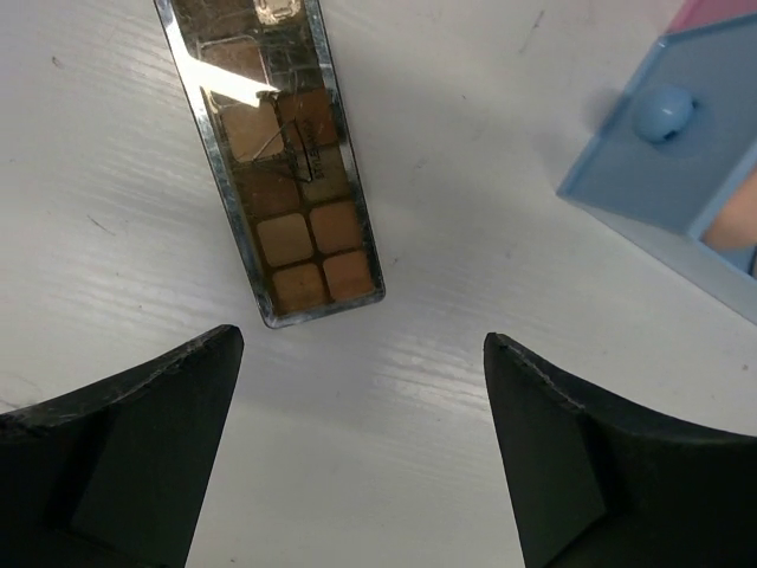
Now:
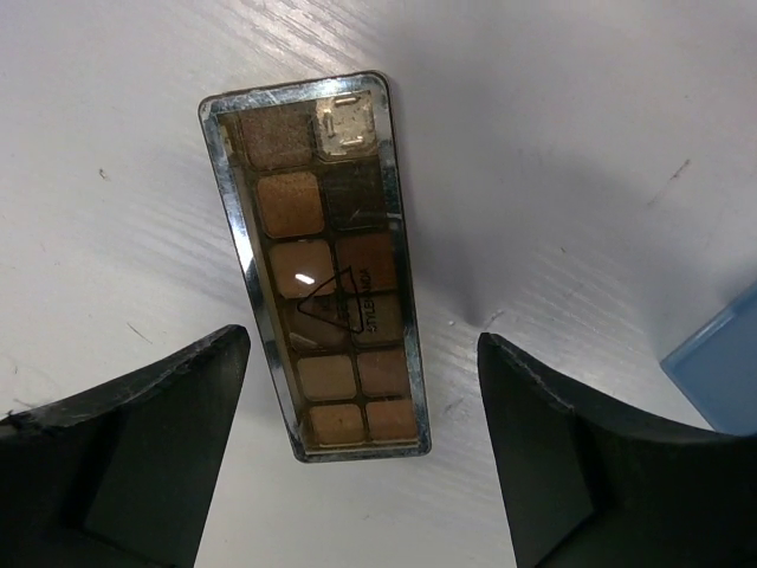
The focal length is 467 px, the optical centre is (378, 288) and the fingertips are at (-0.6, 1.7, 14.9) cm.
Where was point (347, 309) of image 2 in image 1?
[296, 160]
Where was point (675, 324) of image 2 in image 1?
[561, 156]
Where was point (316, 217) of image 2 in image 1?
[258, 74]
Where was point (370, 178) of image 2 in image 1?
[302, 33]
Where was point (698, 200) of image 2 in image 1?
[555, 45]
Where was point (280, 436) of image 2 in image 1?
[248, 302]
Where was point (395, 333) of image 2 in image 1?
[341, 184]
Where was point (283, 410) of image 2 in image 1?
[249, 276]
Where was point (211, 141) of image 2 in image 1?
[161, 10]
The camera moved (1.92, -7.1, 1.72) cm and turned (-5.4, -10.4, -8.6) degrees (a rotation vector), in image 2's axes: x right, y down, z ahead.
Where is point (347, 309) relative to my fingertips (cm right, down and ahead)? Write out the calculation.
Match in image 1: (296, 160)
Lens distortion: small
Corrected for the turn = (296, 160) rotated by (5.4, 10.4, 8.6) degrees = (404, 108)
Shift in y = 108 − 309 = -201 px
Pixels from centre = 108 − 288 = -180 px
Depth = (focal length × move down − pixels from centre × move ahead) ÷ shift = (467 × (-7.1) − (-180) × 1.72) ÷ (-201) = (-3315.7 − (-309.6)) ÷ (-201) = -3006.1 ÷ (-201) = 15.0 cm
Right of the camera = (x − centre x) × depth ÷ focal length = (347 − 378) × 15.0 ÷ 467 = -1.0 cm
Down from the camera = (y − centre y) × depth ÷ focal length = (309 − 288) × 15.0 ÷ 467 = 0.7 cm
From the fingertips = (right, down, depth) − fingertips = (-1.0, 0.7, 15.0) − (-0.6, 1.7, 14.9) = (-0.4, -1.0, 0.1) cm
Between the fingers? maybe
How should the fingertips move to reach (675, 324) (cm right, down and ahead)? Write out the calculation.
Match in image 1: (561, 156)
Lens distortion: small
Corrected for the turn = (561, 156) rotated by (5.4, 10.4, 8.6) degrees = (700, 131)
Shift in y = 131 − 324 = -193 px
Pixels from centre = 131 − 288 = -157 px
Depth = (focal length × move down − pixels from centre × move ahead) ÷ shift = (467 × (-7.1) − (-157) × 1.72) ÷ (-193) = (-3315.7 − (-270.04)) ÷ (-193) = -3045.66 ÷ (-193) = 15.8 cm
Right of the camera ≈ 10.2 cm
Down from the camera ≈ 1.3 cm
From the fingertips = (right, down, depth) − fingertips = (10.2, 1.3, 15.8) − (-0.6, 1.7, 14.9) = (10.8, -0.4, 0.9) cm
Between the fingers? no
